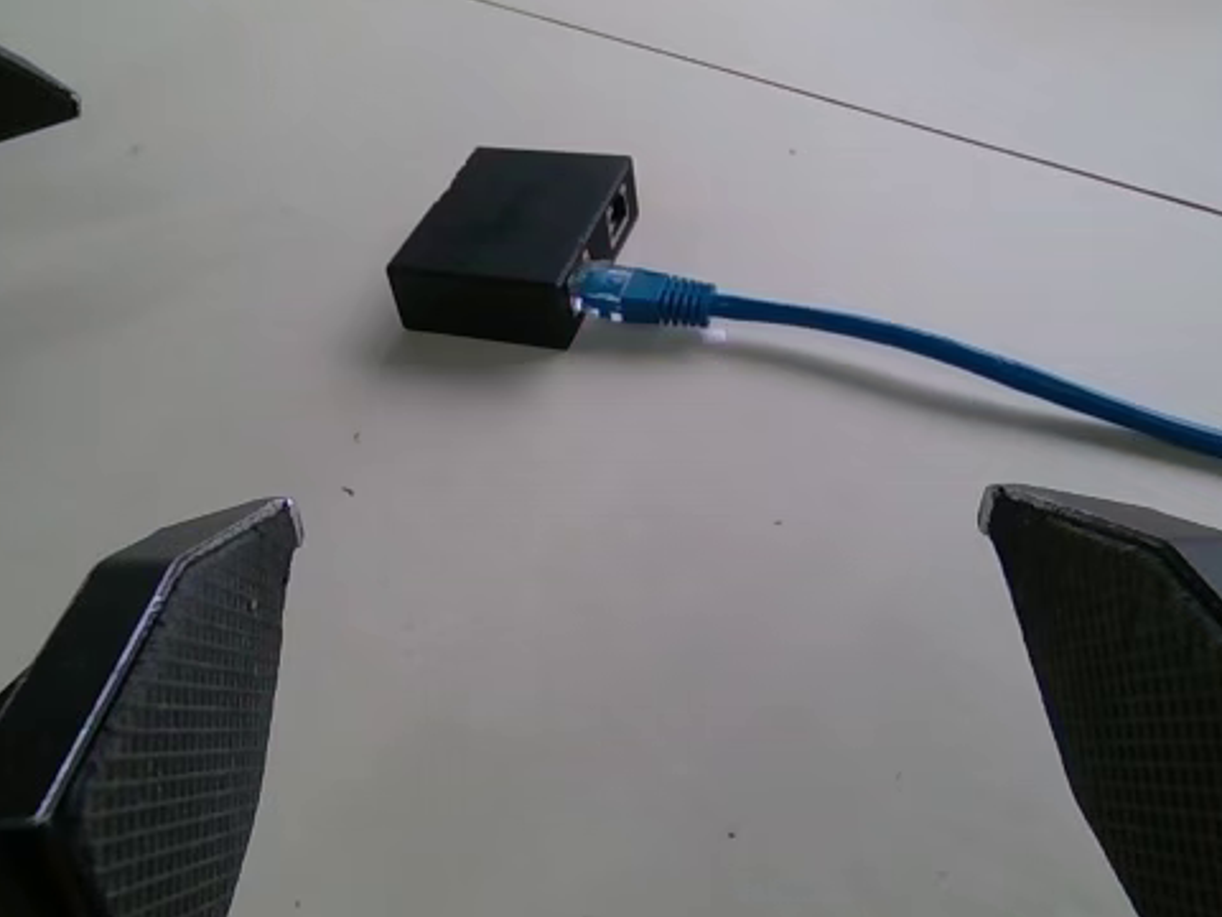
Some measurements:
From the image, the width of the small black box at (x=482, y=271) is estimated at 5 centimeters.
